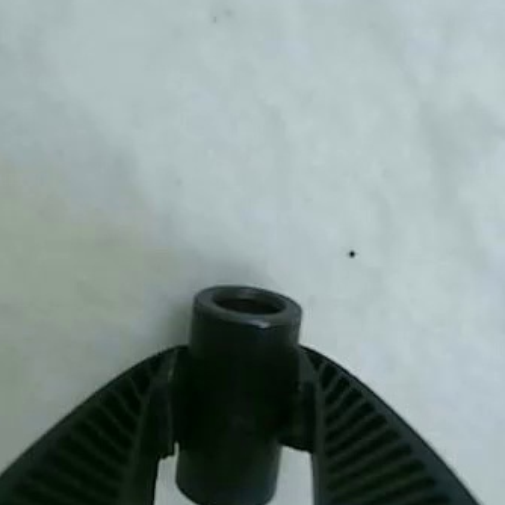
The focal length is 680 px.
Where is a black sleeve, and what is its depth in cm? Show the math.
Location: (238, 437)
Opposite edges: (185, 399), (313, 399)
Span in the image = 313 - 185 = 128 px
Real span ~ 2.2 cm
Distance = focal length * real span / span in the image = 680 * 2.2 / 128 = 11.7 cm
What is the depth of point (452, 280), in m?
0.118
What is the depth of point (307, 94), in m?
0.110
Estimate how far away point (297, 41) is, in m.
0.108
